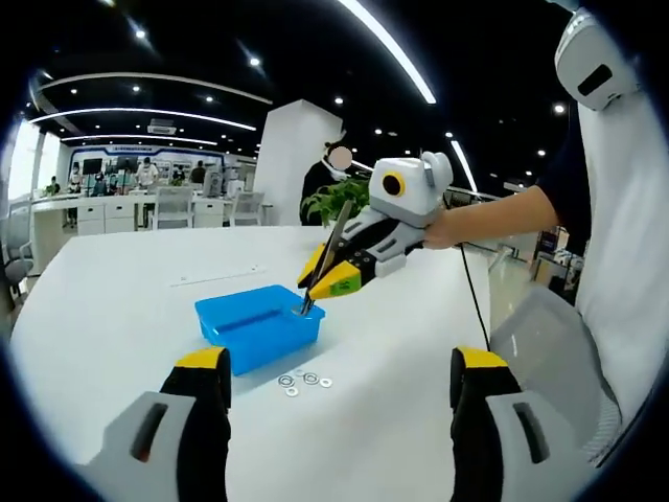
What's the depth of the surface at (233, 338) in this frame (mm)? 280
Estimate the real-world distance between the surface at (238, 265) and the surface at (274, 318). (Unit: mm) 282
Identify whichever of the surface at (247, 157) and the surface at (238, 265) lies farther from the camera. surface at (247, 157)
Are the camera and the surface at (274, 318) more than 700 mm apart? No
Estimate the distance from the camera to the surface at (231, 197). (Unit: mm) 2939
